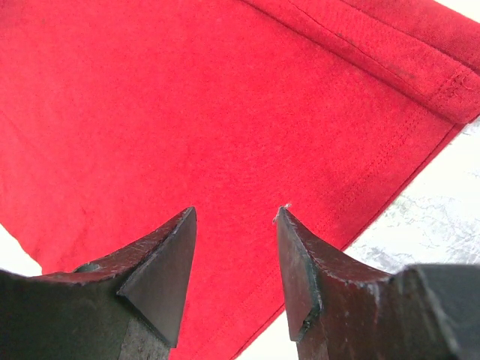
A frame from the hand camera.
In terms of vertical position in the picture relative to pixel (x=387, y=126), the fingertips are further down.
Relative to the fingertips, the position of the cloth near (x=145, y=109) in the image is higher.
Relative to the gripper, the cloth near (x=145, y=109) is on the left.
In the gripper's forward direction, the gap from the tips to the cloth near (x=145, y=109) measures 13.5cm.
